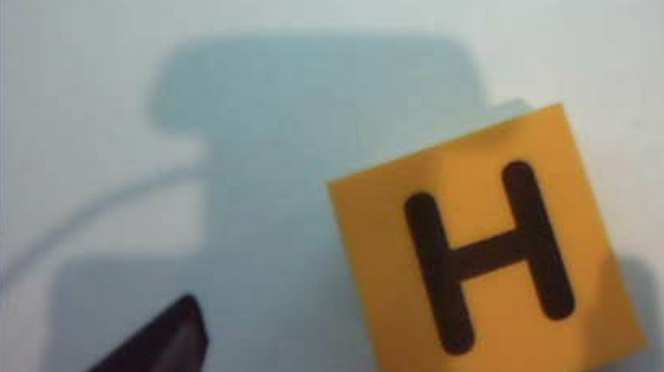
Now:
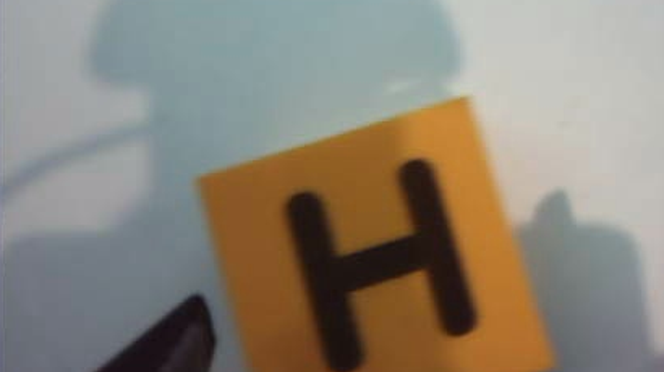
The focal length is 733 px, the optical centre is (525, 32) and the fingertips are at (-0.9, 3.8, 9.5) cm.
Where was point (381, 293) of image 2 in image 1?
[489, 282]
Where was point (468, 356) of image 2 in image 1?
[568, 338]
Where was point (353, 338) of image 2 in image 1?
[467, 323]
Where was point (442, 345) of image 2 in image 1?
[545, 328]
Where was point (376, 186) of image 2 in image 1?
[482, 186]
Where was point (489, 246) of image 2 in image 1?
[583, 237]
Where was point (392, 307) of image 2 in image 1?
[499, 295]
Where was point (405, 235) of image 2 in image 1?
[508, 229]
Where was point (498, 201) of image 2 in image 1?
[591, 196]
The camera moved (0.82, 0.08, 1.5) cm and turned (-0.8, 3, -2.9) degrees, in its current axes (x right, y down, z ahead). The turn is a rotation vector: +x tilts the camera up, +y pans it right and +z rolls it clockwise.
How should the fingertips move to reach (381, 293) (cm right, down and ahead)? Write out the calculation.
In image 1: (489, 282)
Lens distortion: small
Without the rotation = (489, 282) rotated by (0.8, -3, 2.9) degrees = (438, 269)
Parallax in x = 438 - 381 = 57 px
Pixels from centre = 438 - 525 = -87 px
Depth = (focal length · move right - pixels from centre · move ahead) / parallax = (733 · 0.82 - (-87) · 1.5) / 57 = (601.06 - (-130.5)) / 57 = 731.56 / 57 = 12.8 cm
Right of the camera = (x - centre x) · depth / focal length = (381 - 525) · 12.8 / 733 = -2.5 cm
Down from the camera = (y - centre y) · depth / focal length = (293 - 32) · 12.8 / 733 = 4.6 cm
From the fingertips = (right, down, depth) - fingertips = (-2.5, 4.6, 12.8) - (-0.9, 3.8, 9.5) = (-1.6, 0.8, 3.3) cm
Between the fingers? no
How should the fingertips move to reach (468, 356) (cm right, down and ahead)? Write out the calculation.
In image 1: (568, 338)
Lens distortion: small
Without the rotation = (568, 338) rotated by (0.8, -3, 2.9) degrees = (514, 327)
Parallax in x = 514 - 468 = 46 px
Pixels from centre = 514 - 525 = -11 px
Depth = (focal length · move right - pixels from centre · move ahead) / parallax = (733 · 0.82 - (-11) · 1.5) / 46 = (601.06 - (-16.5)) / 46 = 617.56 / 46 = 13.4 cm
Right of the camera = (x - centre x) · depth / focal length = (468 - 525) · 13.4 / 733 = -1.0 cm
Down from the camera = (y - centre y) · depth / focal length = (356 - 32) · 13.4 / 733 = 5.9 cm
From the fingertips = (right, down, depth) - fingertips = (-1.0, 5.9, 13.4) - (-0.9, 3.8, 9.5) = (-0.1, 2.1, 3.9) cm
Between the fingers? no
